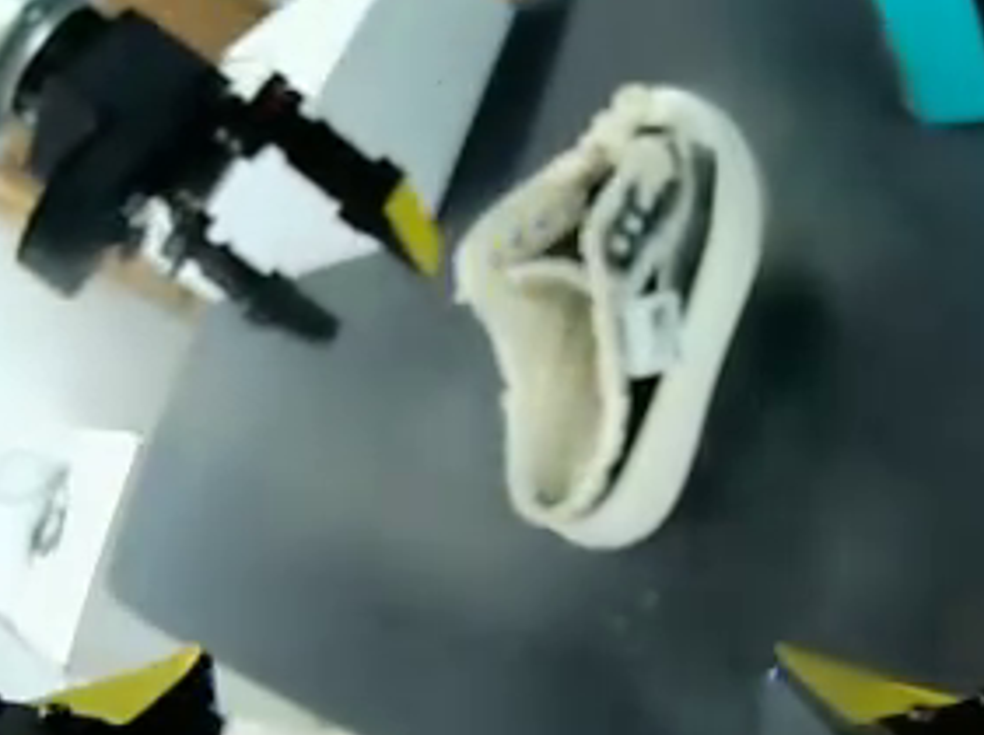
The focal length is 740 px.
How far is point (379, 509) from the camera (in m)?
0.474
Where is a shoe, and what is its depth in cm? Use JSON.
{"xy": [618, 313], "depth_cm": 30.9}
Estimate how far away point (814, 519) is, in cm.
29.2
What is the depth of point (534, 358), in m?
0.358
